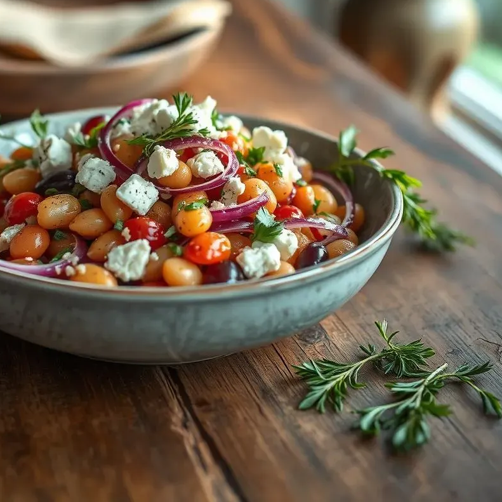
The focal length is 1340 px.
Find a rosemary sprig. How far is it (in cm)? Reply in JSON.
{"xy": [347, 374], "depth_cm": 58.4}
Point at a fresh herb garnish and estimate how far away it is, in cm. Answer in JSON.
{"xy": [422, 405], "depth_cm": 56.4}
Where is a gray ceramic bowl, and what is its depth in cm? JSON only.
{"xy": [143, 308], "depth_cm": 53.3}
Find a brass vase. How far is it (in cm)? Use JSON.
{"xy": [408, 21], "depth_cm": 135.2}
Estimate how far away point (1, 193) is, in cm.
64.7
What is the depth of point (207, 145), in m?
0.608
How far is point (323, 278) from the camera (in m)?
0.548
